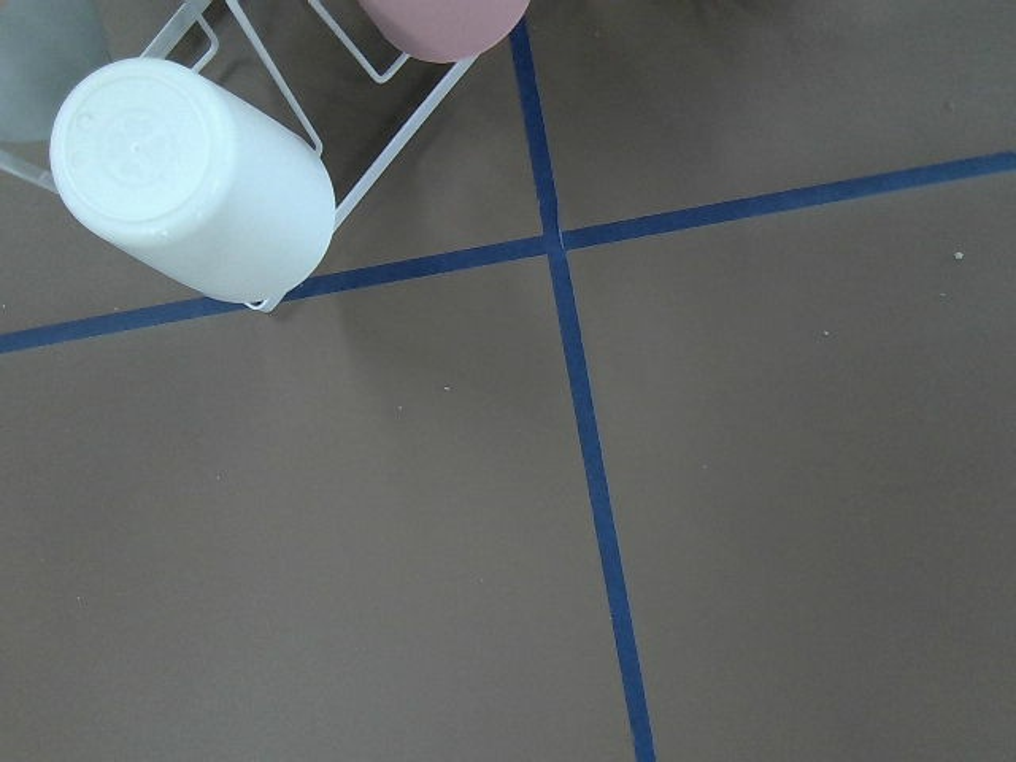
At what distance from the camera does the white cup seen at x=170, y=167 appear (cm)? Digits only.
21.8
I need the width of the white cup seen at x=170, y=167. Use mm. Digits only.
59
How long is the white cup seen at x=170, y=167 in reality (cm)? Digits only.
9.9
